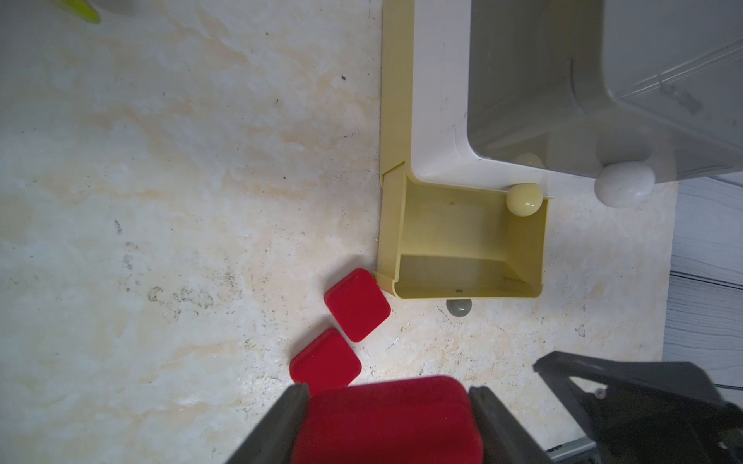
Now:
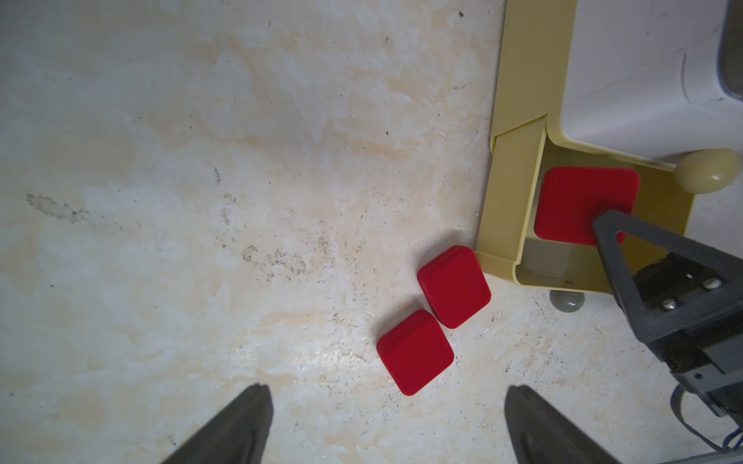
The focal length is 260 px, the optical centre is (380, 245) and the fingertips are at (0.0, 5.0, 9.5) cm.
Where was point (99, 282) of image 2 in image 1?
out of view
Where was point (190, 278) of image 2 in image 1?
[93, 323]
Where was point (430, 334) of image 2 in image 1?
[336, 349]
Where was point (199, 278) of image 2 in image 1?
[102, 322]
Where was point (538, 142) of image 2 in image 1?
[402, 182]
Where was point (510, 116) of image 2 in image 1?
[389, 159]
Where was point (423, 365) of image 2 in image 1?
[332, 378]
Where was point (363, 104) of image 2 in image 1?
[259, 155]
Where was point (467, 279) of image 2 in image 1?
[368, 297]
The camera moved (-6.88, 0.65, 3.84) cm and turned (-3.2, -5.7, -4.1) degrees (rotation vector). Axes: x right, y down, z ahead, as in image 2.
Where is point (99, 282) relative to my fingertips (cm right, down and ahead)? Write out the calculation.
Match in image 1: out of view, so can't triangulate
Depth by eye ≈ 17.5 cm
Right of the camera ≈ -19.0 cm
Down from the camera ≈ 2.2 cm
From the fingertips = (right, down, depth) - fingertips = (-19.0, 2.2, 17.5) - (0.0, 5.0, 9.5) = (-19.0, -2.8, 8.0) cm
Would closing now pinch that exact spot? no
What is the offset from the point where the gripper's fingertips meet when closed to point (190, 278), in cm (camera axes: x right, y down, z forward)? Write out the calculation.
Match in image 1: (93, 323)
Lens distortion: small
Without the rotation = (93, 323) rotated by (3.2, 5.7, 4.1) degrees = (144, 283)
Shift in x = 144 - 190 = -46 px
Pixels from centre = 144 - 380 = -236 px
Depth = (focal length · move right - pixels from centre · move ahead) / shift = (260 · (-6.88) - (-236) · 3.84) / (-46) = (-1788.8 - (-906.24)) / (-46) = -882.56 / (-46) = 19.2 cm
Right of the camera ≈ -14.1 cm
Down from the camera ≈ 2.3 cm
From the fingertips = (right, down, depth) - fingertips = (-14.1, 2.3, 19.2) - (0.0, 5.0, 9.5) = (-14.1, -2.7, 9.7) cm
Would closing now pinch that exact spot? no
